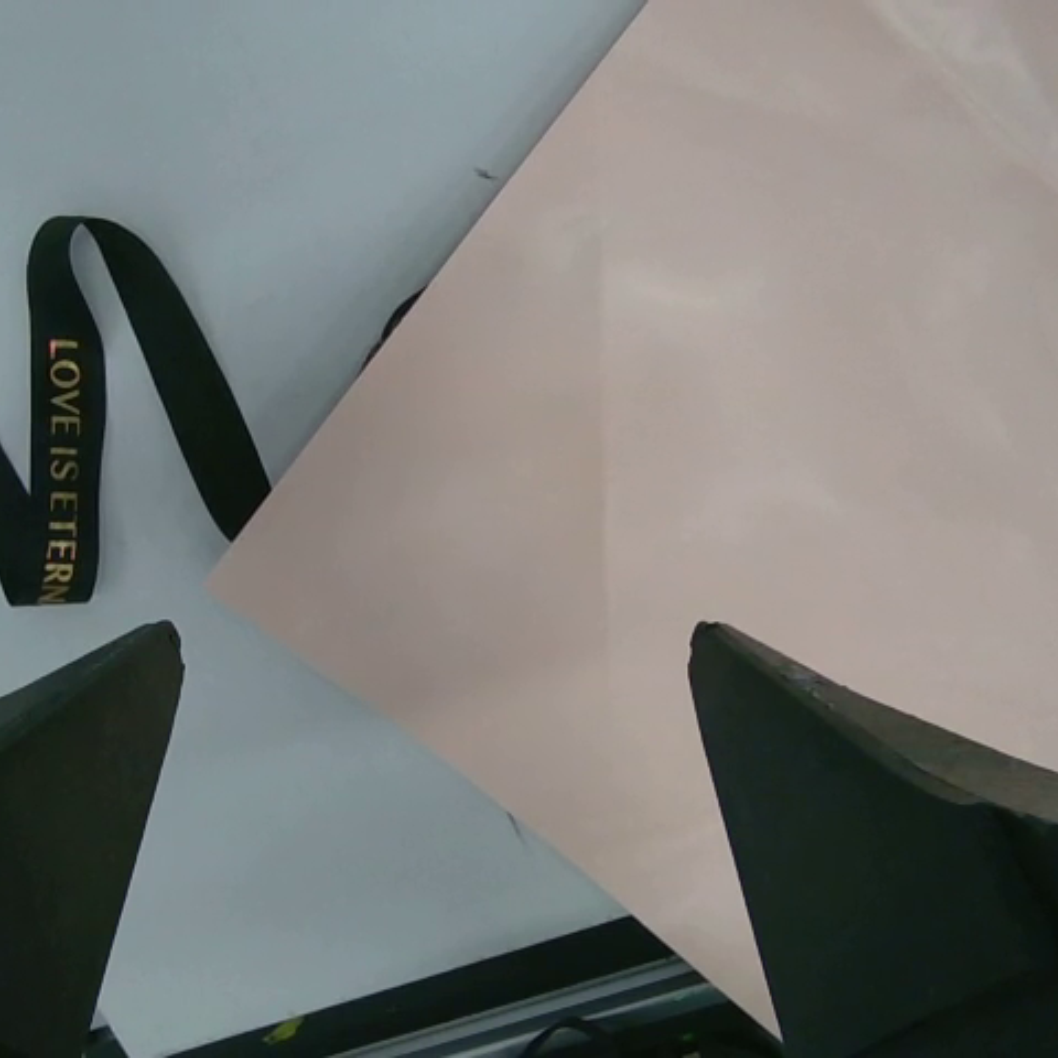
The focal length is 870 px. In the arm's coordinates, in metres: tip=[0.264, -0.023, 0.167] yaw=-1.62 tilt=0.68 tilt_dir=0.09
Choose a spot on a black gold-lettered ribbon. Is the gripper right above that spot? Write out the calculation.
Black gold-lettered ribbon: pixel (36, 530)
Going straight down, the gripper lands at: (489, 501)
Offset right in the picture ≈ -0.157 m
Offset up in the picture ≈ -0.011 m
Picture right, in the arm's axes = (cos(yaw), sin(yaw)) = (cos(-1.62), sin(-1.62)) = (-0.049, -0.999)
Picture up, in the arm's axes = (-sin(yaw), cos(yaw)) = (0.999, -0.049)
Move = offset right × picture right + offset up × picture up = -0.157 × (-0.049, -0.999) + (-0.011) × (0.999, -0.049) = (-0.003, 0.157) m
Goal = tip + move = (0.264, -0.023) + (-0.003, 0.157) = (0.261, 0.134) m
Distance to move = √((-0.003)² + 0.157²) = 0.157 m
Lined up (within 0.02 m)? 0.157 ≥ 0.02, so no
